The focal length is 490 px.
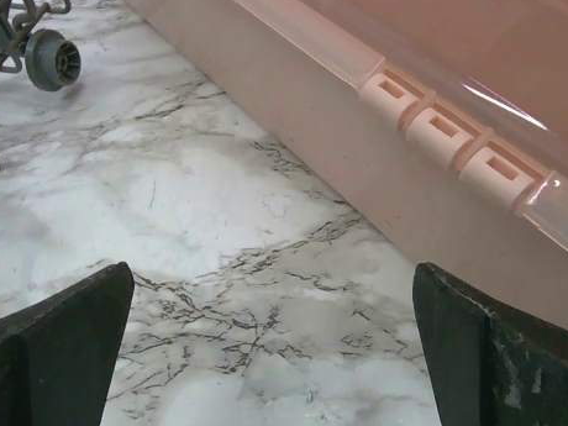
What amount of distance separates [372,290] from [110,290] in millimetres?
134

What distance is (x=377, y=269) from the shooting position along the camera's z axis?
9.38 inches

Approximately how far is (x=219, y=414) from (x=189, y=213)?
0.104 metres

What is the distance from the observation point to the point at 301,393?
0.205 meters

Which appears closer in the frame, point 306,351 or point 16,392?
point 16,392

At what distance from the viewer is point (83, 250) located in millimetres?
246

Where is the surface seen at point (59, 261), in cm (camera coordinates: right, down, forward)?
(-11.2, 2.4, 24.2)

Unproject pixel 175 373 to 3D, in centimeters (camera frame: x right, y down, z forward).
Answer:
(-4.7, 7.0, 21.0)

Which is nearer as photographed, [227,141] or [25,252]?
[25,252]

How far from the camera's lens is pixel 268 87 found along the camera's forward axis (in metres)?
0.234

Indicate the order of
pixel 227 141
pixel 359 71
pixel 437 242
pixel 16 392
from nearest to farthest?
pixel 16 392 → pixel 359 71 → pixel 437 242 → pixel 227 141

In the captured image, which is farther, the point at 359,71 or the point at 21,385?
the point at 359,71

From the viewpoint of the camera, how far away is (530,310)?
176mm

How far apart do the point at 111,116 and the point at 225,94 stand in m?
0.072

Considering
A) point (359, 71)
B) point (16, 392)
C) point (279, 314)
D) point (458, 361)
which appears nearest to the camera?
point (16, 392)

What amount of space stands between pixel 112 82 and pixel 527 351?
304 mm

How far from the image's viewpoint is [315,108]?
0.667 feet

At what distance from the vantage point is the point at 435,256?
0.209m

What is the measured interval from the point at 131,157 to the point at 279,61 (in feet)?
0.401

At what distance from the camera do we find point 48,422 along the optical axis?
0.330 feet

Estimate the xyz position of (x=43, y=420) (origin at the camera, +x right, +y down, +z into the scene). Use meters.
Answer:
(-0.049, 0.042, 0.098)

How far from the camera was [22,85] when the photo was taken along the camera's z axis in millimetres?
318

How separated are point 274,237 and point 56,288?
109 mm
